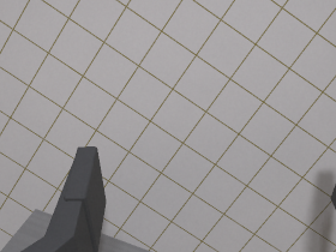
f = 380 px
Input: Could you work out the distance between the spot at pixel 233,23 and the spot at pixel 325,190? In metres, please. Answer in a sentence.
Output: A straight line from the spot at pixel 233,23 to the spot at pixel 325,190 would be 0.064 metres long.
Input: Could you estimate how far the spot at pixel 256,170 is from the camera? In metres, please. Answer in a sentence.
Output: The distance from the camera to the spot at pixel 256,170 is 0.128 metres.
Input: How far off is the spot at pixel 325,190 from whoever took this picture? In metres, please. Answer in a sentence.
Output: The camera sees the spot at pixel 325,190 at a depth of 0.129 metres.
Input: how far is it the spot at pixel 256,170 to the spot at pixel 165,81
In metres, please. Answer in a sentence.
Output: The spot at pixel 256,170 and the spot at pixel 165,81 sit about 0.043 metres from each other.
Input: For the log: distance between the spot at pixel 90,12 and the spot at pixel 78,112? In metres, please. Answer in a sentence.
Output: The 3D distance between the spot at pixel 90,12 and the spot at pixel 78,112 comes to 0.033 metres.
